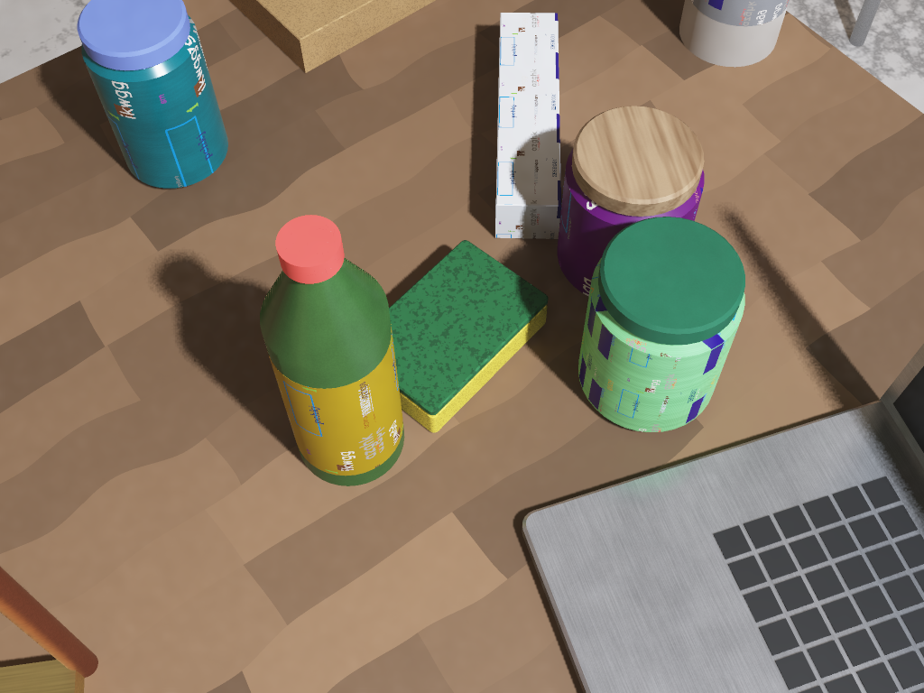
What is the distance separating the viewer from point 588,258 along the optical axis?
0.673 m

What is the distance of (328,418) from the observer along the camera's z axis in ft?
1.863

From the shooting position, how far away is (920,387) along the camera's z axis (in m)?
0.615

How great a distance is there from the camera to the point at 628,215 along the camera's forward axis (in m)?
0.628

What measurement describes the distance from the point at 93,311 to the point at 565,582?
0.358m

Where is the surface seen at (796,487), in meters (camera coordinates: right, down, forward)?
(0.195, 0.082, 0.625)

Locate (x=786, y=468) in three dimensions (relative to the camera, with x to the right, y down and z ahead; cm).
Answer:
(19.1, 7.2, 63.1)

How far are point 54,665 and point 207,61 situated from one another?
47.1 cm

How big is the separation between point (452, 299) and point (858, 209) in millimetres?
299

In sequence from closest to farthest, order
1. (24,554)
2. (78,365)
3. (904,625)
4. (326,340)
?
(326,340) → (904,625) → (24,554) → (78,365)

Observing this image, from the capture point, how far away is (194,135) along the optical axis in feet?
2.385

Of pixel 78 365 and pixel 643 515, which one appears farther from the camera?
pixel 78 365

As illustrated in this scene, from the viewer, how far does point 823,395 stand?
670 millimetres

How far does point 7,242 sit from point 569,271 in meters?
0.388

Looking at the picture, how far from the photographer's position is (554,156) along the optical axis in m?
0.729

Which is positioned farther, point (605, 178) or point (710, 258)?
point (605, 178)

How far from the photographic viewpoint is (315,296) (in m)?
0.503
